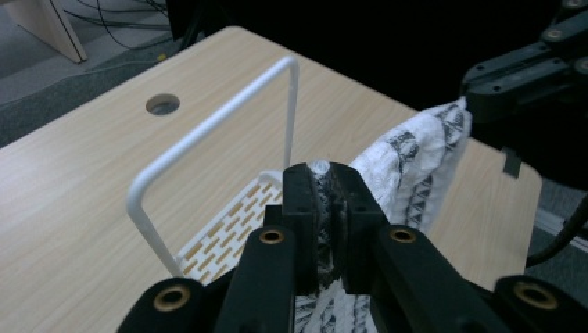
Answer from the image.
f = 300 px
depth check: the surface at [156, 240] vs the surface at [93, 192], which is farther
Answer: surface at [93, 192]
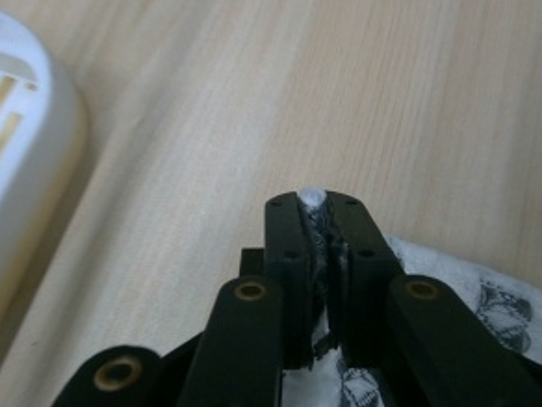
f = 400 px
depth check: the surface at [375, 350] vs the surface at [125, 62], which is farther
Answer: surface at [125, 62]
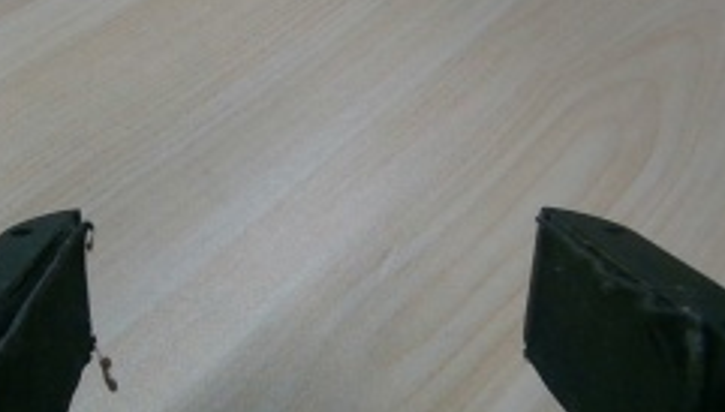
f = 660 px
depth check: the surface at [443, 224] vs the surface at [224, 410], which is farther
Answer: surface at [443, 224]
